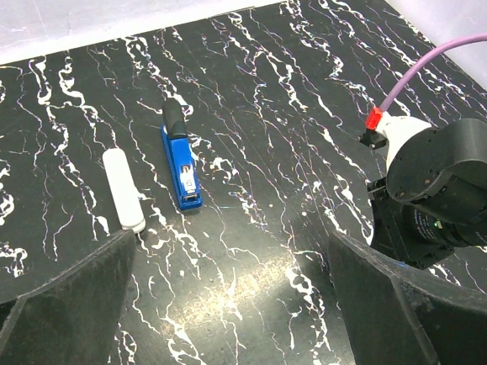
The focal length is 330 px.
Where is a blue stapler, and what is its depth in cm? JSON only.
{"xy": [172, 129], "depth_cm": 44.9}
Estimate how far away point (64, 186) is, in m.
0.445
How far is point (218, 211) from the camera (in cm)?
45.7
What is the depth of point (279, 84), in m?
0.589
